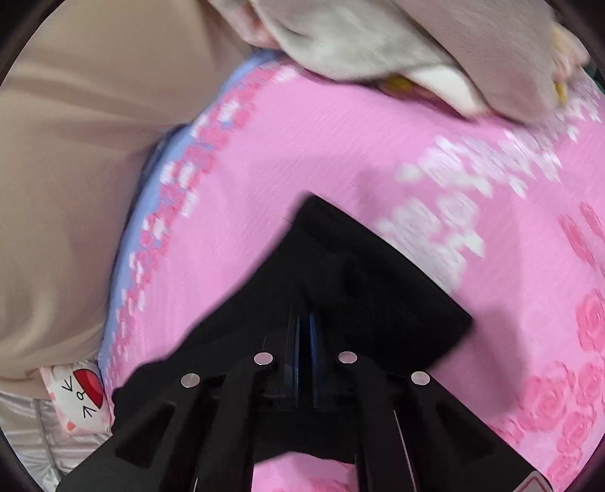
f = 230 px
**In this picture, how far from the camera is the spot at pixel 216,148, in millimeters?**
243 millimeters.

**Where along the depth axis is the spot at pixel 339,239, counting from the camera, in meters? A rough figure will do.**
0.14 meters.

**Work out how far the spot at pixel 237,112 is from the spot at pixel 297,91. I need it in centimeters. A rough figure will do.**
8 centimeters.

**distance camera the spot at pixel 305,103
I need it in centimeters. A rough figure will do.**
18 centimeters.

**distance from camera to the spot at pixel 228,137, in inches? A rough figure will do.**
9 inches.

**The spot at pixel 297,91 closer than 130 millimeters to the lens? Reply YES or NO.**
NO.

